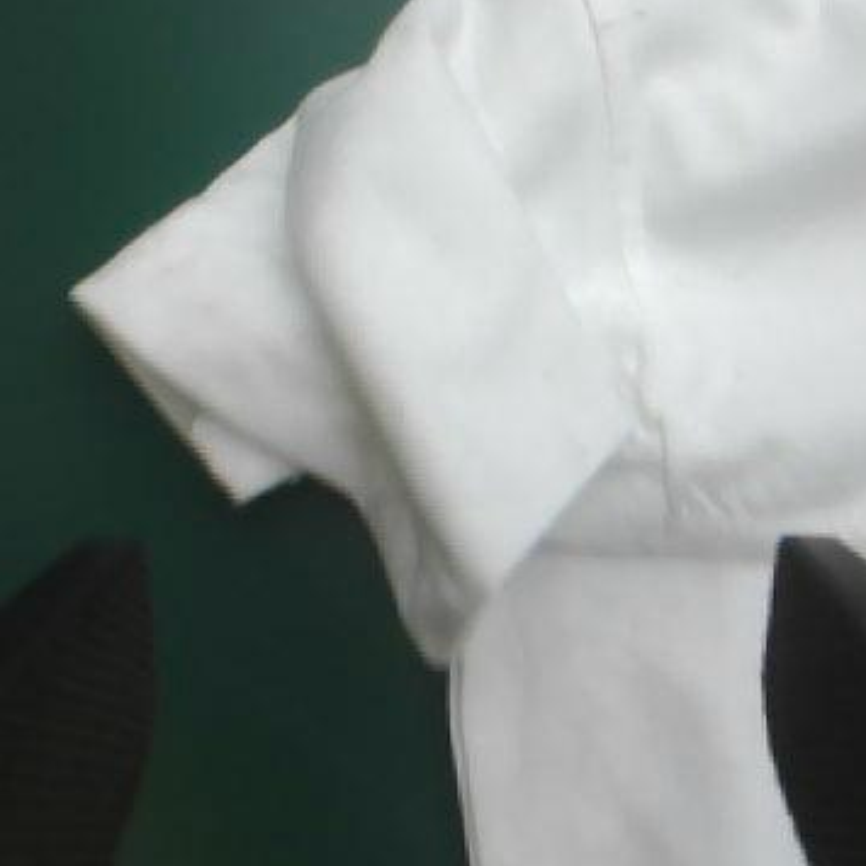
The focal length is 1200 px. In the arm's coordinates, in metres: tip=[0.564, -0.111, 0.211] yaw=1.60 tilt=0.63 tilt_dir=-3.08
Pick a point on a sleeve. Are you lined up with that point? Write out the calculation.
Sleeve: at (353, 317)
Going straight down, the gripper lands at: (485, 625)
Error right in the picture ≈ -0.021 m
Error up in the picture ≈ 0.055 m
Picture right, in the arm's axes = (cos(yaw), sin(yaw)) = (cos(1.60), sin(1.60)) = (-0.029, 1.000)
Picture up, in the arm's axes = (-sin(yaw), cos(yaw)) = (-1.000, -0.029)
Move = error right · picture right + error up · picture up = -0.021 · (-0.029, 1.000) + 0.055 · (-1.000, -0.029) = (-0.054, -0.023) m
Target = tip + move = (0.564, -0.111) + (-0.054, -0.023) = (0.510, -0.134) m
Length of the move = √((-0.054)² + (-0.023)²) = 0.059 m
Lined up (within 0.02 m)? 0.059 ≥ 0.02, so no
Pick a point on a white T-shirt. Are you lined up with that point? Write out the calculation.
White T-shirt: at (699, 244)
Going straight down, the gripper lands at: (485, 625)
Error right in the picture ≈ 0.047 m
Error up in the picture ≈ 0.076 m
Picture right, in the arm's axes = (cos(yaw), sin(yaw)) = (cos(1.60), sin(1.60)) = (-0.029, 1.000)
Picture up, in the arm's axes = (-sin(yaw), cos(yaw)) = (-1.000, -0.029)
Move = error right · picture right + error up · picture up = 0.047 · (-0.029, 1.000) + 0.076 · (-1.000, -0.029) = (-0.077, 0.045) m
Target = tip + move = (0.564, -0.111) + (-0.077, 0.045) = (0.487, -0.066) m
Length of the move = √((-0.077)² + 0.045²) = 0.089 m
Lined up (within 0.02 m)? 0.089 ≥ 0.02, so no
